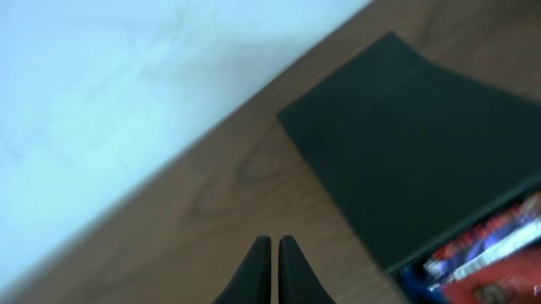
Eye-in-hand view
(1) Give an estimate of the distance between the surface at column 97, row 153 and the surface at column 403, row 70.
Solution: About 0.450 m apart.
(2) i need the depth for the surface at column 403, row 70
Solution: That's 0.355 m.
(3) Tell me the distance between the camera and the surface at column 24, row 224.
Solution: That's 0.438 m.
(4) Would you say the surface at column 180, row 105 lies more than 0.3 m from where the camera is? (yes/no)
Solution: yes
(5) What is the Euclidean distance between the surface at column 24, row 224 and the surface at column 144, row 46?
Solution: It comes to 0.358 m.
